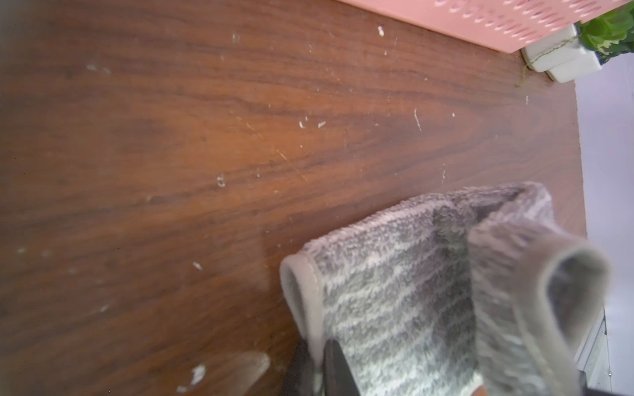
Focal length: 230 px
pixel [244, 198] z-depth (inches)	3.3
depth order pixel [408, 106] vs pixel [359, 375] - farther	pixel [408, 106]
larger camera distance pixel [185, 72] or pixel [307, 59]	pixel [307, 59]
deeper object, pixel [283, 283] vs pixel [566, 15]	pixel [566, 15]
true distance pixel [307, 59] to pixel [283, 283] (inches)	3.5
